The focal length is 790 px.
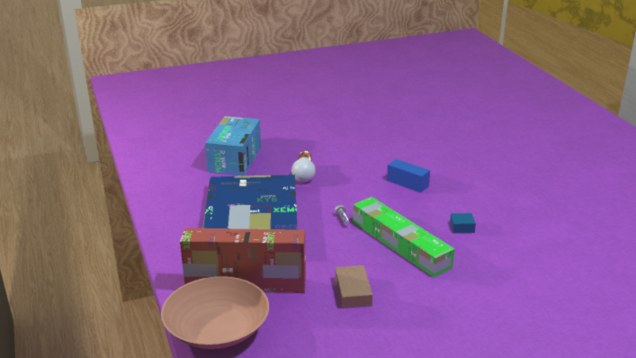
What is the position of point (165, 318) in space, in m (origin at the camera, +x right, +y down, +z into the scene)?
(-0.207, 0.191, 1.076)

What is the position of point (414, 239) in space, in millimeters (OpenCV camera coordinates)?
(150, 95, 1230)

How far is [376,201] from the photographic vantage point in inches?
52.38

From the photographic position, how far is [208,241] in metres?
1.13

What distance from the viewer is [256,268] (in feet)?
3.79

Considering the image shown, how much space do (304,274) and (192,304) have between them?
0.545 feet

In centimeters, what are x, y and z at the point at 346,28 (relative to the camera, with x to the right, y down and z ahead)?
(7.6, -39.6, 209.1)

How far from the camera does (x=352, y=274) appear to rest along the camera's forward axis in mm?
1177

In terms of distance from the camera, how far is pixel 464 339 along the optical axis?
1.08 m

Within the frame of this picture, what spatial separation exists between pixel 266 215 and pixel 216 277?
0.652 feet

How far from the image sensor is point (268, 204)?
134.8cm

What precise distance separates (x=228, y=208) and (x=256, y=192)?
6.8 centimetres

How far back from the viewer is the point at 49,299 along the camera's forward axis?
2.26 meters

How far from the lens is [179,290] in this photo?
112.3 cm

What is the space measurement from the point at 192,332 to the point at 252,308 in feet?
0.30

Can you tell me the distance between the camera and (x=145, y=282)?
7.363 feet

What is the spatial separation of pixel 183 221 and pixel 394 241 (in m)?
0.36
